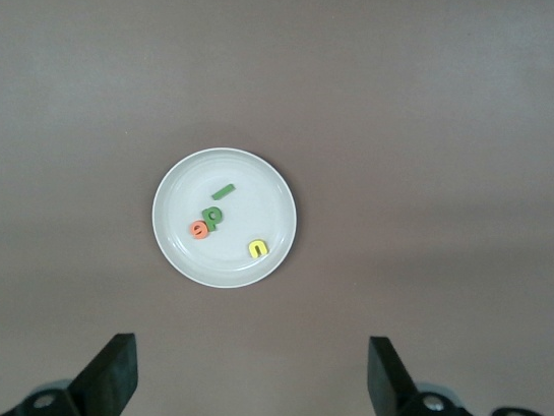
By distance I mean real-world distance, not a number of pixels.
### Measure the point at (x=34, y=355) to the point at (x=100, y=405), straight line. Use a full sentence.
The point at (x=100, y=405) lies at a distance from the point at (x=34, y=355) of about 0.625 metres.

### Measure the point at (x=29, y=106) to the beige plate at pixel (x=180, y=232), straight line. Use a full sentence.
The beige plate at pixel (x=180, y=232) lies at a distance from the point at (x=29, y=106) of about 0.271 metres.

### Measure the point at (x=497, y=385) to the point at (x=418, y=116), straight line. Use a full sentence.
The point at (x=418, y=116) lies at a distance from the point at (x=497, y=385) of about 0.441 metres.

